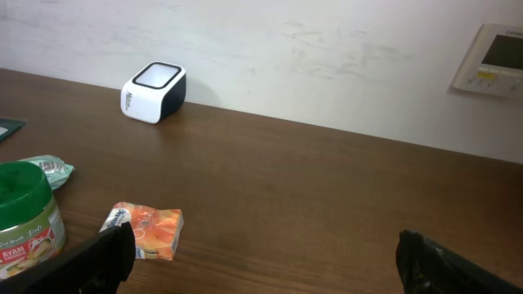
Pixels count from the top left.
- State whether the green jar @ <31, 224> appears left or right of the gripper. Format: JSON
- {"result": "left"}
- Determine the axial distance between the fingertips and the green jar @ <31, 224>. [millimeters] Format: JSON
- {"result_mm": 96}
- Along the approach axis only, how far from the fingertips to the packet @ <157, 224>? [millimeters] Format: JSON
- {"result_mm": 144}
- I need to line up with the packet @ <157, 224>. How far sideways? [millimeters] Format: JSON Positive means left.
- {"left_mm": 107}
